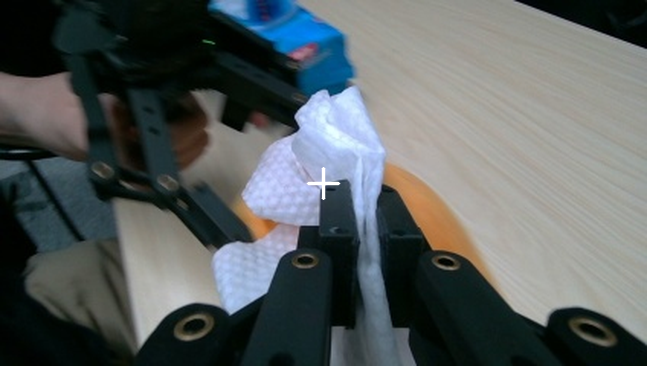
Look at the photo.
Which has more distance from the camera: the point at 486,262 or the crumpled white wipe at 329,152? the point at 486,262
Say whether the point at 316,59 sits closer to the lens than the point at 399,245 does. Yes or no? No.
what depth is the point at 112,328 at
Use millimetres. 299 millimeters.
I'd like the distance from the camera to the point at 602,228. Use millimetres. Somewhere near 235 millimeters.
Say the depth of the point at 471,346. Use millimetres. Somewhere near 47 millimeters.
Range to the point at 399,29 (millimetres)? Somewhere near 458 millimeters.
